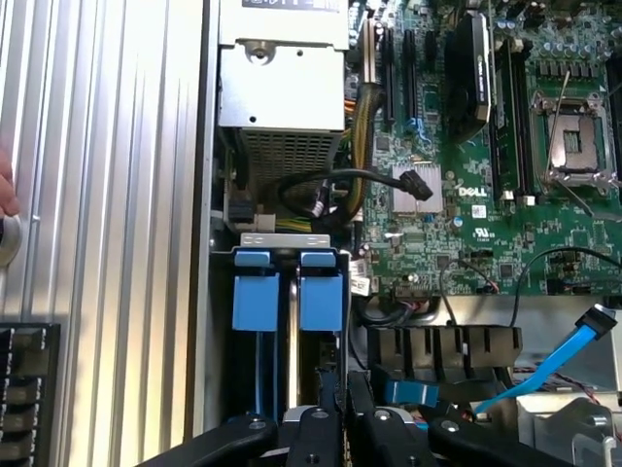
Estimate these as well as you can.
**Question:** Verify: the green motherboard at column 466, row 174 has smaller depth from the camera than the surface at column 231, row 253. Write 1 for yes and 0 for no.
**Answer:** 0

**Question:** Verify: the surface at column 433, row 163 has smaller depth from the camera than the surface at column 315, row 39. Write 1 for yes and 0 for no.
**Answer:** 0

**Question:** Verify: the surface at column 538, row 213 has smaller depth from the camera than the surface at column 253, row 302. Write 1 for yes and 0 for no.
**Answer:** 0

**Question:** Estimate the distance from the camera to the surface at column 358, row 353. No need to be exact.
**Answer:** 13 in

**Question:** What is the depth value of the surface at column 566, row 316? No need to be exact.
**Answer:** 14 in

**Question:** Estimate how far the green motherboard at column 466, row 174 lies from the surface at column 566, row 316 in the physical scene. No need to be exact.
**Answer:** 6 in

